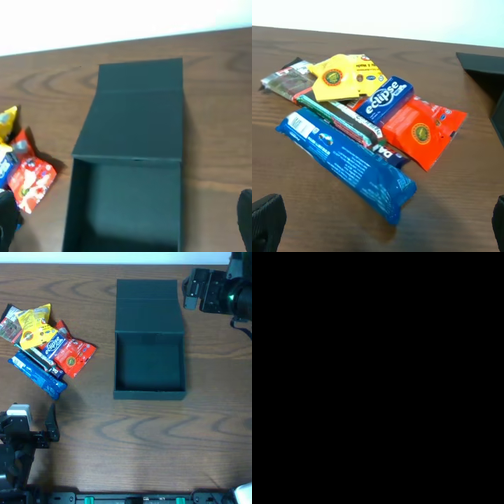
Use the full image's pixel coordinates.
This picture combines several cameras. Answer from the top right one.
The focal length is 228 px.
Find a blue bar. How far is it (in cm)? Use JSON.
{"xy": [347, 164], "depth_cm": 23.6}
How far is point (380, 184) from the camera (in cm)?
22.6
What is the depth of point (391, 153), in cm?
28.0
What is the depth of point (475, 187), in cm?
27.3
